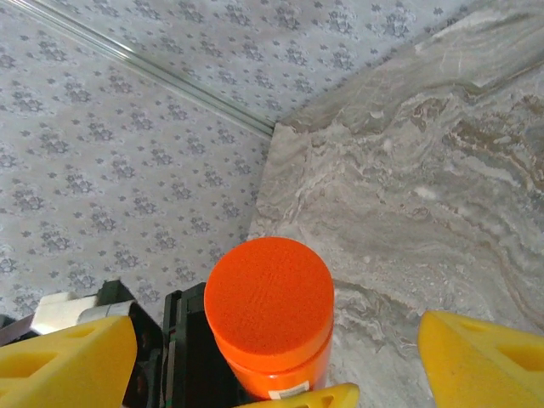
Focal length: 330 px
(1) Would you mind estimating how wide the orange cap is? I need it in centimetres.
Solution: approximately 5 cm
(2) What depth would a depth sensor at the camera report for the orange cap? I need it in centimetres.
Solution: approximately 12 cm
